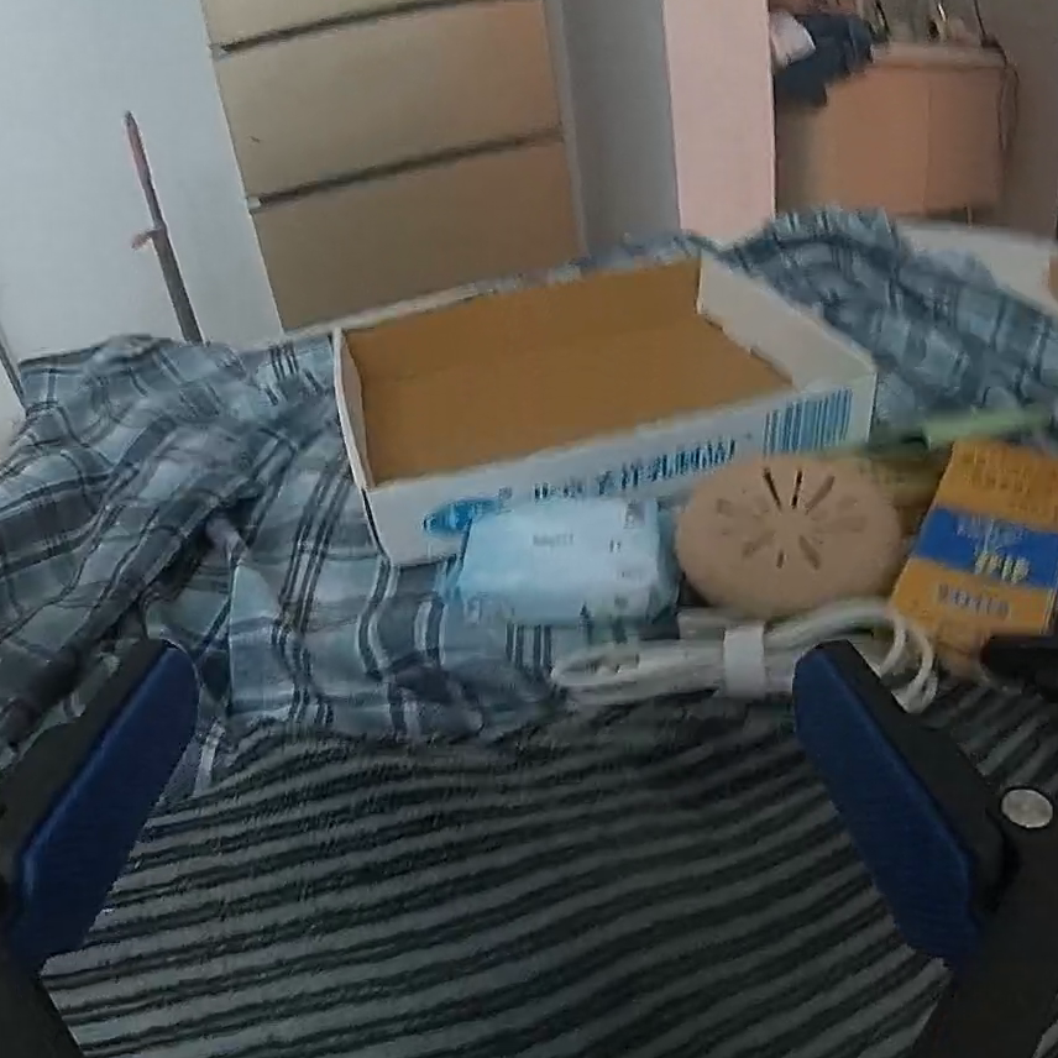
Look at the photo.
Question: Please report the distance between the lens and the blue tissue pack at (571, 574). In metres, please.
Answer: The camera is 0.264 m from the blue tissue pack at (571, 574).

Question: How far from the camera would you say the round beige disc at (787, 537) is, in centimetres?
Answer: Its depth is about 24.5 cm.

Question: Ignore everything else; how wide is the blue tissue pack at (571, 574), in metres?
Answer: Around 0.047 m across.

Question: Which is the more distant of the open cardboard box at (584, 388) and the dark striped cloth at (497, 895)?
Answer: I think the open cardboard box.

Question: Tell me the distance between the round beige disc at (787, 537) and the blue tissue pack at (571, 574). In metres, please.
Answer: approx 0.077 m

